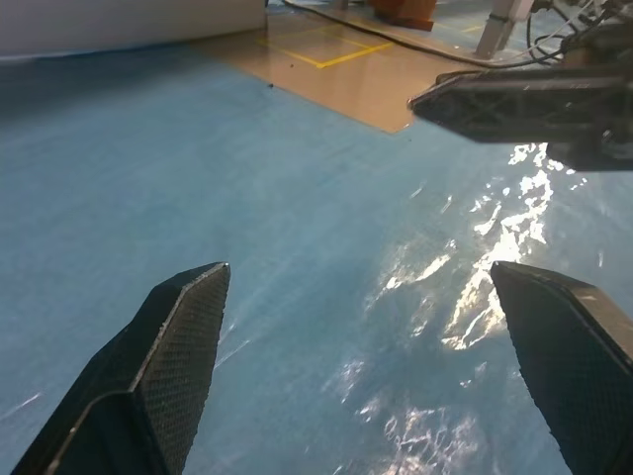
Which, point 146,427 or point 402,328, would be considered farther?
point 402,328

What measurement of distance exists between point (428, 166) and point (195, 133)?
0.192 meters

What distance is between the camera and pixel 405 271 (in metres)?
0.220

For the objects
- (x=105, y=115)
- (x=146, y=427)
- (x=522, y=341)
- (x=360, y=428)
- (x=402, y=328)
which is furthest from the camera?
(x=105, y=115)

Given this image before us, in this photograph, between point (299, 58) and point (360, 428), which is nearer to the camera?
point (360, 428)

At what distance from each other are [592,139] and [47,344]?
231mm

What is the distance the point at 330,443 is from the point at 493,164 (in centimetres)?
28.8

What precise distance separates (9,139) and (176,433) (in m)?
0.295

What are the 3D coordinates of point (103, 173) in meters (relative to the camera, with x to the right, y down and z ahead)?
(-0.141, -0.043, 0.252)

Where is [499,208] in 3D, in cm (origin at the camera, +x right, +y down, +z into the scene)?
(13.6, -2.4, 29.2)

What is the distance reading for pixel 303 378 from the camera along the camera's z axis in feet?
0.529

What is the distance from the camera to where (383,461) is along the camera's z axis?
141 mm

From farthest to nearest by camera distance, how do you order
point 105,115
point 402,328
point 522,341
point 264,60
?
point 264,60 > point 105,115 > point 402,328 > point 522,341

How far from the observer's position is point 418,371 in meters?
0.171

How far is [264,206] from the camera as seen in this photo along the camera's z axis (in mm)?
249

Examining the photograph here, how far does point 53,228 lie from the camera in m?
0.208

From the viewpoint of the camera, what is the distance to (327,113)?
1.242 feet

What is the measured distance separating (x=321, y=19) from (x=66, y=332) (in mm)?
703

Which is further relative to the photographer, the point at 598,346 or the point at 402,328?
the point at 402,328

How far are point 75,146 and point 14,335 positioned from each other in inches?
6.40

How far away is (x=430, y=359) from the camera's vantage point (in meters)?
0.177

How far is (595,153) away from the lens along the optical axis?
151 mm

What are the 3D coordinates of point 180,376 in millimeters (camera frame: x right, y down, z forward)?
(-26, 26, 73)
